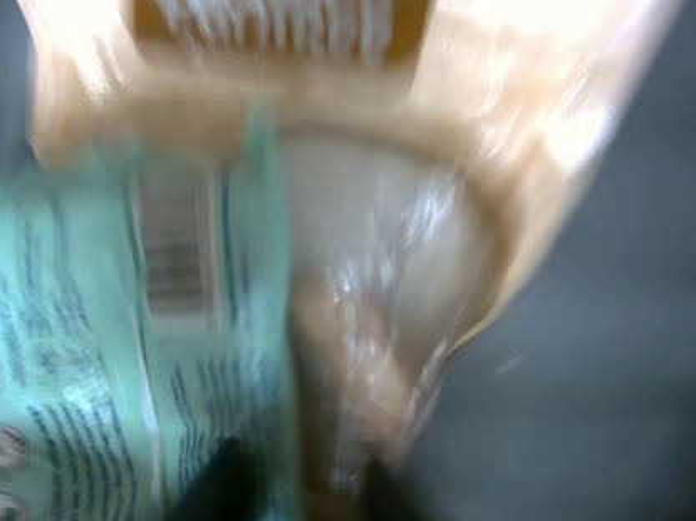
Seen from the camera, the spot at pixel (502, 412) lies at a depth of 16cm.
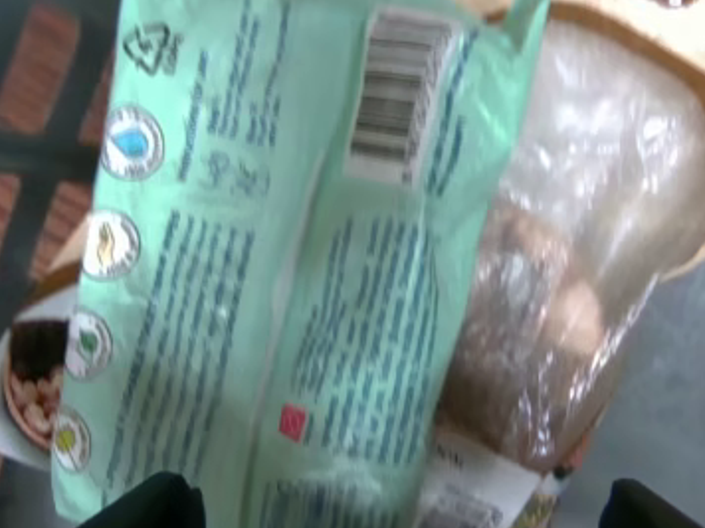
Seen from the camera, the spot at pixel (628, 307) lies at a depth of 13cm.
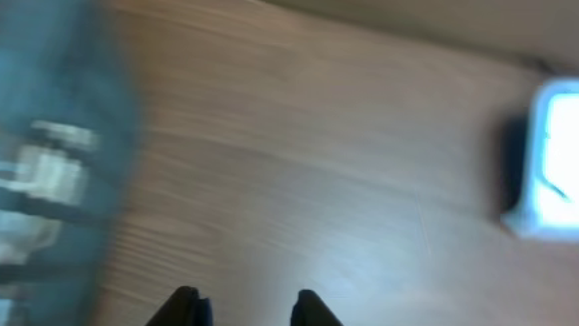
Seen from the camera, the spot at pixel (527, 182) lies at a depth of 40cm.
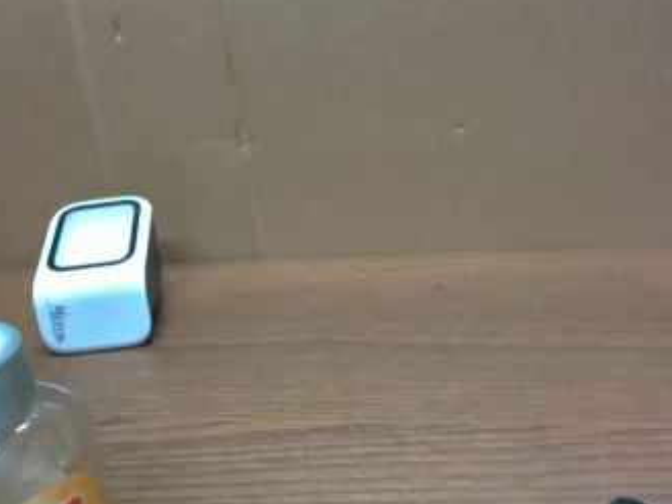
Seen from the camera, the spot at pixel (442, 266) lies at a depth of 60cm.
